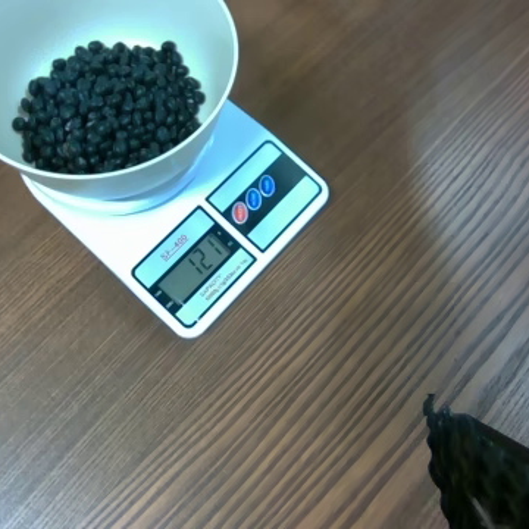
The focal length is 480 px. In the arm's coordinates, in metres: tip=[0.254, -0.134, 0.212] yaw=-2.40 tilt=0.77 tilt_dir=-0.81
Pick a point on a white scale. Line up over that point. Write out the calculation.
White scale: pixel (187, 240)
Where the gripper would land: (223, 425)
Error right in the image ≈ -0.026 m
Error up in the image ≈ 0.120 m
Image right, in the arm's axes = (cos(yaw), sin(yaw)) = (cos(-2.40), sin(-2.40)) = (-0.737, -0.675)
Image up, in the arm's axes = (-sin(yaw), cos(yaw)) = (0.675, -0.737)
Move = error right × image right + error up × image up = -0.026 × (-0.737, -0.675) + 0.120 × (0.675, -0.737) = (0.100, -0.071) m
Target = tip + move = (0.254, -0.134) + (0.100, -0.071) = (0.354, -0.205) m
Distance to move = √(0.100² + (-0.071)²) = 0.123 m
Lined up before the move (within 0.02 m)? 0.123 ≥ 0.02, so no
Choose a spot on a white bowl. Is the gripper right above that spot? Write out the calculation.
White bowl: pixel (15, 34)
Where the gripper would land: (223, 425)
Error right in the image ≈ -0.138 m
Error up in the image ≈ 0.242 m
Image right, in the arm's axes = (cos(yaw), sin(yaw)) = (cos(-2.40), sin(-2.40)) = (-0.737, -0.675)
Image up, in the arm's axes = (-sin(yaw), cos(yaw)) = (0.675, -0.737)
Move = error right × image right + error up × image up = -0.138 × (-0.737, -0.675) + 0.242 × (0.675, -0.737) = (0.265, -0.085) m
Target = tip + move = (0.254, -0.134) + (0.265, -0.085) = (0.519, -0.219) m
Distance to move = √(0.265² + (-0.085)²) = 0.278 m
Lined up (within 0.02 m)? 0.278 ≥ 0.02, so no
